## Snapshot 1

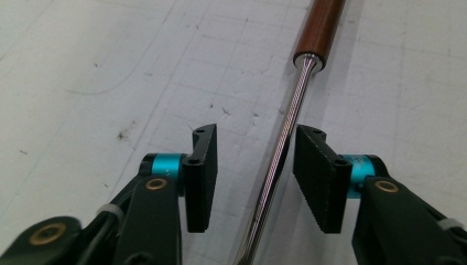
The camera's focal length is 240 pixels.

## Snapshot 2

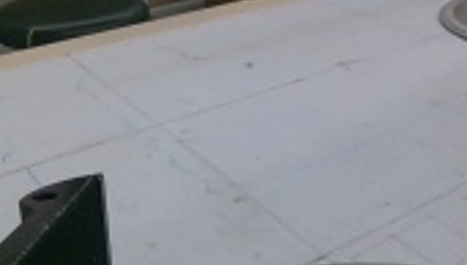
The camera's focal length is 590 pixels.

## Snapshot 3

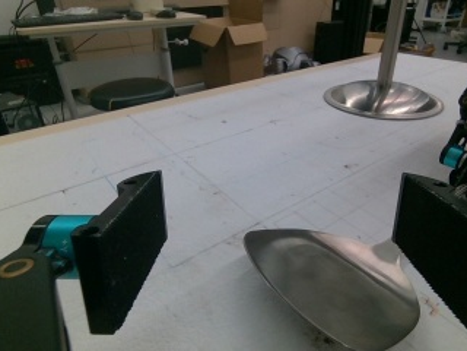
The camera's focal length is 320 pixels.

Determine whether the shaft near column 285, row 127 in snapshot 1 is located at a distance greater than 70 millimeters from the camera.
Yes
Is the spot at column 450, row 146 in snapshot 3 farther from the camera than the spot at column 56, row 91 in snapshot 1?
Yes
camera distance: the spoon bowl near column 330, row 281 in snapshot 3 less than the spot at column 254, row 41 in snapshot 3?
Yes
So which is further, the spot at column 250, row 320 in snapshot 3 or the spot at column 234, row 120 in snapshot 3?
The spot at column 234, row 120 in snapshot 3
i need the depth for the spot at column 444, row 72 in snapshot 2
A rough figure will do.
Around 335 millimeters
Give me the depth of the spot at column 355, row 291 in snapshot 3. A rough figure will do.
Around 151 millimeters
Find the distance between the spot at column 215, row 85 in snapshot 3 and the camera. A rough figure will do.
Around 2487 millimeters
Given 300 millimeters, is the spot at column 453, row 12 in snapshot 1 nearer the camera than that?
Yes
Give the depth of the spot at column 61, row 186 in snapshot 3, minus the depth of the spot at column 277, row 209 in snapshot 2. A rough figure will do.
35 millimeters
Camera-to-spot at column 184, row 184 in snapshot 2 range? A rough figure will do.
Around 246 millimeters
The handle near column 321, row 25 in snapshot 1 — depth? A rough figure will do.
Around 125 millimeters
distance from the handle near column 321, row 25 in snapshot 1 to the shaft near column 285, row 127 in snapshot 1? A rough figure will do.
Around 65 millimeters
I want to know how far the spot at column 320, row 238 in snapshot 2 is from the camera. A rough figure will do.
Around 209 millimeters
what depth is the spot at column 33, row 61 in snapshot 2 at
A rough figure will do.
Around 385 millimeters
